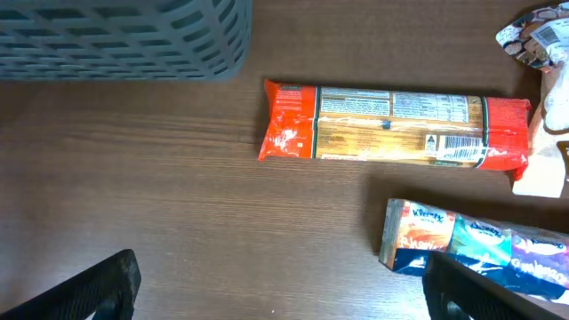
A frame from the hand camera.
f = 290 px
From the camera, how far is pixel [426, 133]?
The depth is 12.2 inches.
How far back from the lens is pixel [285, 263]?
Pixel [285, 263] sits about 13.4 inches away.
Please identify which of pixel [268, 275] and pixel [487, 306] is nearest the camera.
Pixel [487, 306], by the look of it.
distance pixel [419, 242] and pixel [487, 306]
Approximately 9.1 inches.
